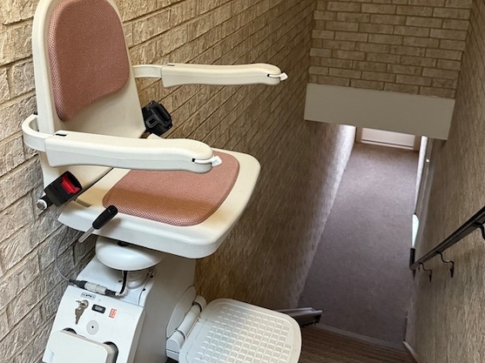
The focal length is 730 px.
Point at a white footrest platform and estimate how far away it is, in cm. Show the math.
Location: (241, 350)
Opposite edges: (183, 346), (299, 353)
Size in the image = sqrt((299 - 183)**2 + (353 - 346)**2) = 116 px
Actual size ~ 29.9 cm
Depth = focal length * actual size / size in the image = 730 * 29.9 / 116 = 188.2 cm
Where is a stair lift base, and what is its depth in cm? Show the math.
Location: (160, 338)
Opposite edges: (48, 340), (299, 338)
Size in the image = sqrt((299 - 48)**2 + (340 - 338)**2) = 251 px
Actual size ~ 61.0 cm
Depth = focal length * actual size / size in the image = 730 * 61.0 / 251 = 177.4 cm
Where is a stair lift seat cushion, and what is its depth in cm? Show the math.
Location: (174, 193)
Opposite edges: (103, 204), (233, 183)
Size in the image = sqrt((233 - 103)**2 + (204 - 183)**2) = 132 px
Actual size ~ 29.5 cm
Depth = focal length * actual size / size in the image = 730 * 29.5 / 132 = 163.1 cm
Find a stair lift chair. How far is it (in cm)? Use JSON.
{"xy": [140, 218], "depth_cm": 156.4}
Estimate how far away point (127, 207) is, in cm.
158.7
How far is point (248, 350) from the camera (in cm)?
189.9
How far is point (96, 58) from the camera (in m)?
1.661
